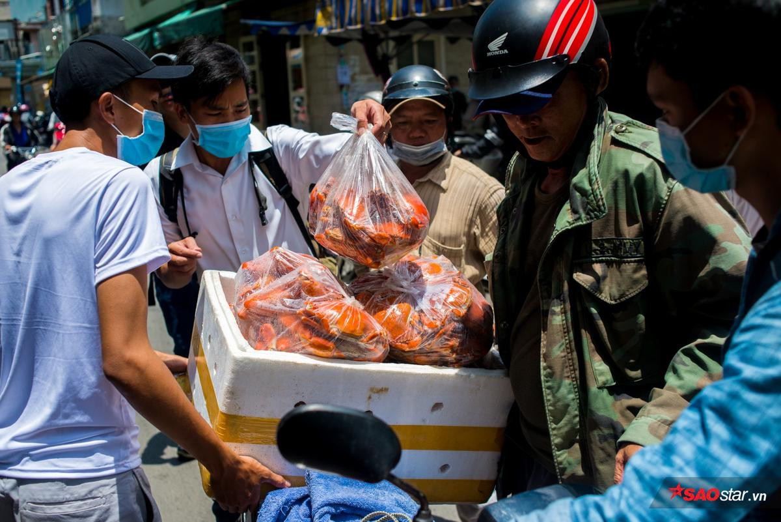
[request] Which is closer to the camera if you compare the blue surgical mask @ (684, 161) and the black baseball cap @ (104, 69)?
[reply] Should be the blue surgical mask.
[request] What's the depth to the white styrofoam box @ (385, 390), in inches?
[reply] Its depth is about 68.6 in.
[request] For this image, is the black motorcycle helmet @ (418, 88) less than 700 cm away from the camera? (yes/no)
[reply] Yes
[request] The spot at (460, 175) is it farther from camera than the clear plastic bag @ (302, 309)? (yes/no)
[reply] Yes
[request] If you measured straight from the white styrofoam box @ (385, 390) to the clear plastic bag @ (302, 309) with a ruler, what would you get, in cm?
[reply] Roughly 21.4 cm.
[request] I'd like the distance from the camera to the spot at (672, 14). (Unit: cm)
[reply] Its depth is about 126.6 cm.
